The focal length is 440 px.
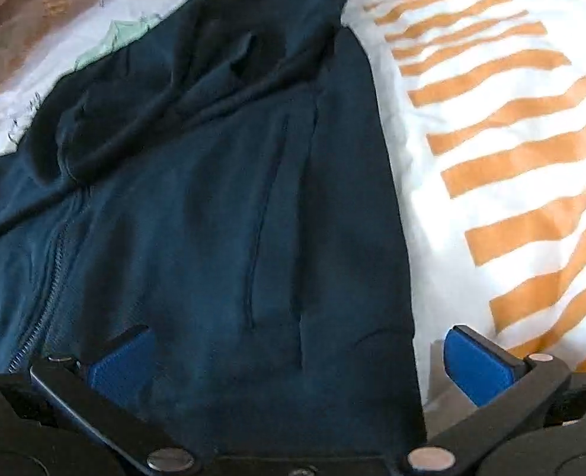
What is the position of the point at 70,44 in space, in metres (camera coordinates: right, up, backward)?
(-0.417, 0.357, -0.690)

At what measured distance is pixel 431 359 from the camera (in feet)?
0.483

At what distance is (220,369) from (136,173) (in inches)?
6.69

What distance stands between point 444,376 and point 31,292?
0.888ft

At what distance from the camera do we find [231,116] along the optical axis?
0.915 feet

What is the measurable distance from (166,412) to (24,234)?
0.248m

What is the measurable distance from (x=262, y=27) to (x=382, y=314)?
276mm

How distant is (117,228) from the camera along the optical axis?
260mm

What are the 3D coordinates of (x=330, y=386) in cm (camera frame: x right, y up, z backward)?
(1.4, -5.4, -15.4)

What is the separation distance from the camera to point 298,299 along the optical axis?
181 millimetres

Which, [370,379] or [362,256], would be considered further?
[362,256]

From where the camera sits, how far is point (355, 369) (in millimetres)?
153

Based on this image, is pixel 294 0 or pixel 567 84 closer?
pixel 567 84

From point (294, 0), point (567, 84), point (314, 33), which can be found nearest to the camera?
point (567, 84)

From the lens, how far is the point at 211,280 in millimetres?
204

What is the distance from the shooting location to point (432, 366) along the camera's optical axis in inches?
5.72

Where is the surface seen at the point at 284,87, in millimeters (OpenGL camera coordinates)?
(-6, 97, -274)

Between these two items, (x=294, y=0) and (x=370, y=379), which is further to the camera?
(x=294, y=0)

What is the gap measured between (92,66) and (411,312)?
425mm

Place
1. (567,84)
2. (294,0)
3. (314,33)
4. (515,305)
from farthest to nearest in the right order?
(294,0) → (314,33) → (567,84) → (515,305)

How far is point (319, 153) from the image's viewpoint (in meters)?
0.223

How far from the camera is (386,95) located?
0.751ft

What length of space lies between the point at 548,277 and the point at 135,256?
0.674ft
